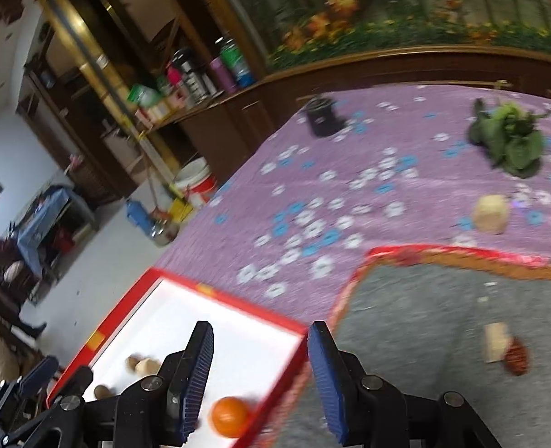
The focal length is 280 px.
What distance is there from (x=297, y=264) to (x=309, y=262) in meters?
0.01

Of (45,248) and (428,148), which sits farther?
(45,248)

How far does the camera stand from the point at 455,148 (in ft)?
1.12

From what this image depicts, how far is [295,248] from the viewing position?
0.32 m

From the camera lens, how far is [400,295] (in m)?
0.22

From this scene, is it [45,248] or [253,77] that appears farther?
[45,248]

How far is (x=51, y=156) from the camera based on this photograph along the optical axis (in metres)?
3.65

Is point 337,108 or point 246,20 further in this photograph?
point 246,20

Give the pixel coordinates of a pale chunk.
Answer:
(496,341)

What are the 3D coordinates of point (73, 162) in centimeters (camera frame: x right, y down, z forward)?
(-308.4, -107.3, 347.4)

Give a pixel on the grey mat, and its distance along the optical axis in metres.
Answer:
(451,345), 0.169 metres

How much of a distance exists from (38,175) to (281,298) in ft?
17.28

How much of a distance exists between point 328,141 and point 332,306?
0.34 m

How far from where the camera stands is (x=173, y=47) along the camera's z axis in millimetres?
1679

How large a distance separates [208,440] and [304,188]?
0.34 meters

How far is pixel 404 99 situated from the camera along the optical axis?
522 millimetres

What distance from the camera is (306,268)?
0.30 m

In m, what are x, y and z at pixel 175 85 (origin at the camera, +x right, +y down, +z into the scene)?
(-0.696, -1.029, 1.778)

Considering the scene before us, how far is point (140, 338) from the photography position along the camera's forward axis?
301 mm
